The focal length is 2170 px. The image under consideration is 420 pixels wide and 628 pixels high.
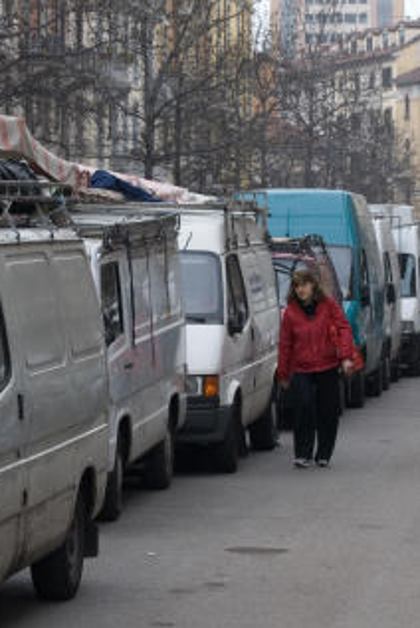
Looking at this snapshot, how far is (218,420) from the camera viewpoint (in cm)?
1906

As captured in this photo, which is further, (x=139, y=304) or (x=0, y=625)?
(x=139, y=304)

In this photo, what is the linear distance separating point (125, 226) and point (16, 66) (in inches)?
689

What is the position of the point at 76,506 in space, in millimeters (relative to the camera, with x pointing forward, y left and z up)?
(11554, 710, -1019)

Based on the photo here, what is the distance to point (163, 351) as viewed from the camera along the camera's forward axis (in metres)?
17.4

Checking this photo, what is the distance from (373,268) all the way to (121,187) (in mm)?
7723

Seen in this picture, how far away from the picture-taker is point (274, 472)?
19.5 meters

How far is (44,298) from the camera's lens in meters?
11.1

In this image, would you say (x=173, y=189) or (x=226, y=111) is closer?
(x=173, y=189)

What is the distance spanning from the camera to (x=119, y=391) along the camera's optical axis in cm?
1545

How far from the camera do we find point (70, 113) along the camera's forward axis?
36009mm

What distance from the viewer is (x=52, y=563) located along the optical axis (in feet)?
37.5

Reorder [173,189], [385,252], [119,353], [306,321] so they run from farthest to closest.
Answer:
1. [385,252]
2. [173,189]
3. [306,321]
4. [119,353]

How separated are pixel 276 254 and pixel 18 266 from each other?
16099 mm

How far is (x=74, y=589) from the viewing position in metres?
11.7

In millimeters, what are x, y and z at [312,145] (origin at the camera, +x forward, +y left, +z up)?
(66838, -3151, 5196)

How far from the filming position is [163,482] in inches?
699

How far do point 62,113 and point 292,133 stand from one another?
33.7 meters

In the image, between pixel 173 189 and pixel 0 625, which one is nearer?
pixel 0 625

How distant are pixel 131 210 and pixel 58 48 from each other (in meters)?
18.5

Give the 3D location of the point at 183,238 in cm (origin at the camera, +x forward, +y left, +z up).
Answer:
(2038, 25, 71)

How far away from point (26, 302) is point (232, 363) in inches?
356

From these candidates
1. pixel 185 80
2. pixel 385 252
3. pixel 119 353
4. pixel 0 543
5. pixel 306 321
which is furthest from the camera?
pixel 185 80
